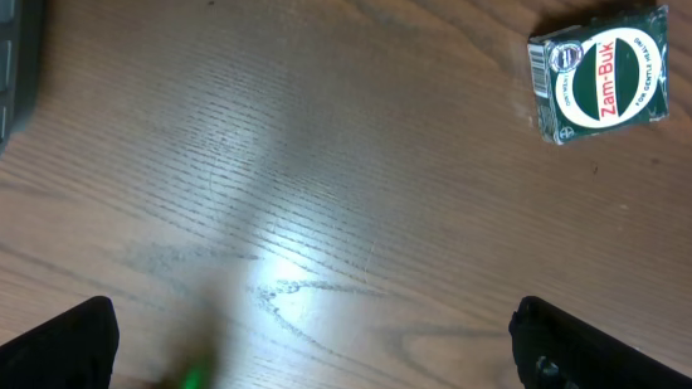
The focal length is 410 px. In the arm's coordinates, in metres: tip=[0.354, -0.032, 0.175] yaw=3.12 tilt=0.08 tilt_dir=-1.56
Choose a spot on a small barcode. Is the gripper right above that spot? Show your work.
Small barcode: pixel (535, 49)
Going straight down, the gripper lands at: (309, 125)
Offset right in the image: about 0.130 m
Offset up in the image: about 0.051 m
Image right, in the arm's axes = (cos(yaw), sin(yaw)) = (cos(3.12), sin(3.12)) = (-1.000, 0.022)
Image up, in the arm's axes = (-sin(yaw), cos(yaw)) = (-0.022, -1.000)
Move = offset right * image right + offset up * image up = 0.130 * (-1.000, 0.022) + 0.051 * (-0.022, -1.000) = (-0.131, -0.048) m
Target = tip + move = (0.354, -0.032) + (-0.131, -0.048) = (0.223, -0.080) m
Distance to move = sqrt((-0.131)^2 + (-0.048)^2) = 0.140 m
Lined up (within 0.02 m)? 0.140 >= 0.02, so no
